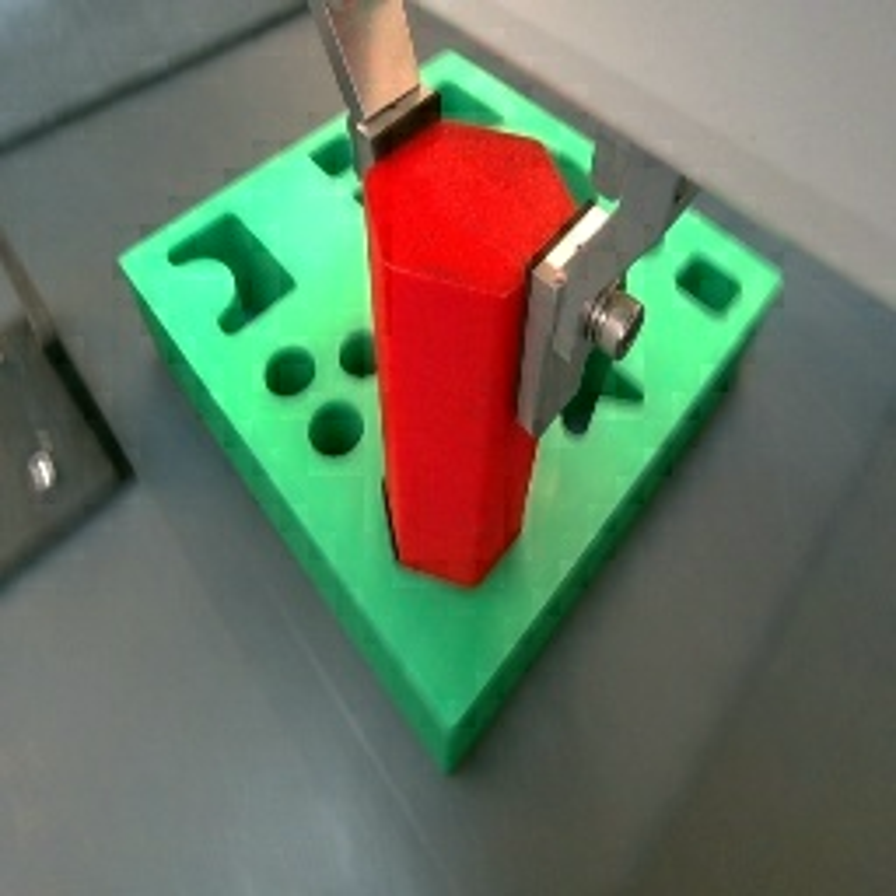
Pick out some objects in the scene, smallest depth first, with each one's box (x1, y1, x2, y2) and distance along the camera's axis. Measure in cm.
- black metal plate: [0, 318, 130, 581]; 27.7 cm
- green shape sorter board: [122, 52, 780, 770]; 31.6 cm

